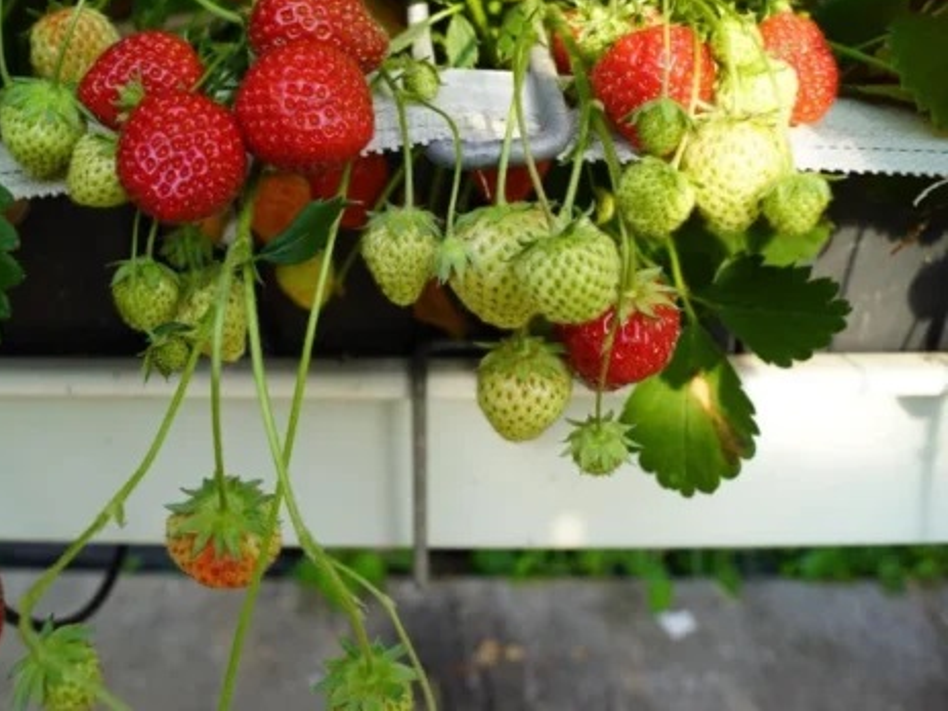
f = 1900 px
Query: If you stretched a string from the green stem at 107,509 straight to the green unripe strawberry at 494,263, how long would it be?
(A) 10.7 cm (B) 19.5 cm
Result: A
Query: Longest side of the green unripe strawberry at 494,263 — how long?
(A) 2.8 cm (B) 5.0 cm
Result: A
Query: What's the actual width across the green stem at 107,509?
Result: 0.4 cm
